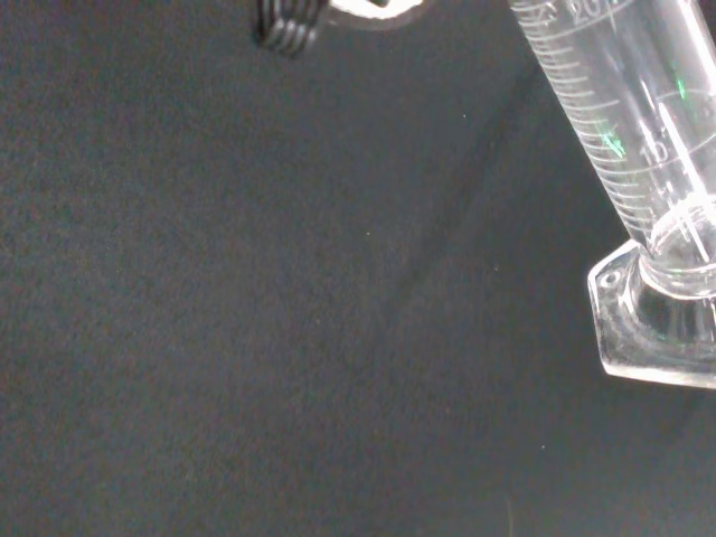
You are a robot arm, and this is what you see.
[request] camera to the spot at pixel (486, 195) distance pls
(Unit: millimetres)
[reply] 312
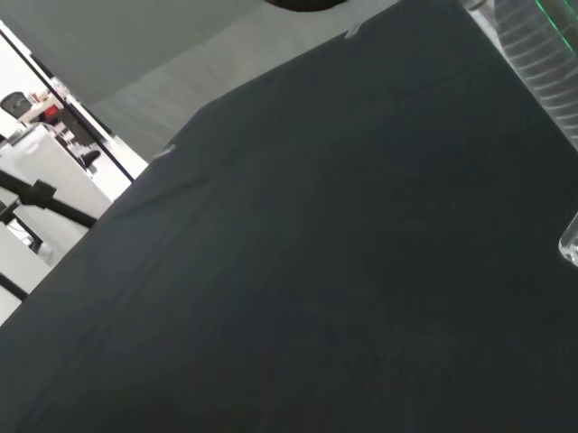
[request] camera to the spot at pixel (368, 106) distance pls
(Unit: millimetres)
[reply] 544
